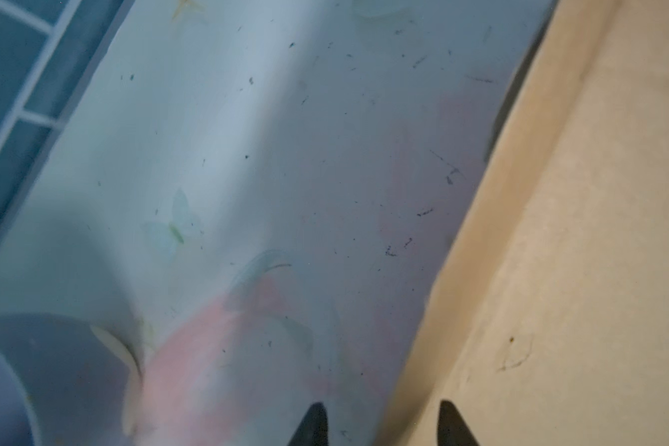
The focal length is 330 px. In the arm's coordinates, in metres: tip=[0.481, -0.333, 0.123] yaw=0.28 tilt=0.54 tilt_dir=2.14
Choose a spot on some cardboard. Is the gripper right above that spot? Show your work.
Cardboard: pixel (642, 343)
Spot straight below the gripper: (406, 322)
Error right in the image ≈ 0.111 m
Error up in the image ≈ 0.002 m
Image right, in the arm's axes = (cos(yaw), sin(yaw)) = (cos(0.28), sin(0.28)) = (0.961, 0.276)
Image up, in the arm's axes = (-sin(yaw), cos(yaw)) = (-0.276, 0.961)
Move = error right · image right + error up · image up = 0.111 · (0.961, 0.276) + 0.002 · (-0.276, 0.961) = (0.106, 0.033) m
New position = tip + move = (0.481, -0.333) + (0.106, 0.033) = (0.587, -0.300) m
Distance to move = √(0.106² + 0.033²) = 0.111 m
Lined up (within 0.02 m)? 0.111 ≥ 0.02, so no
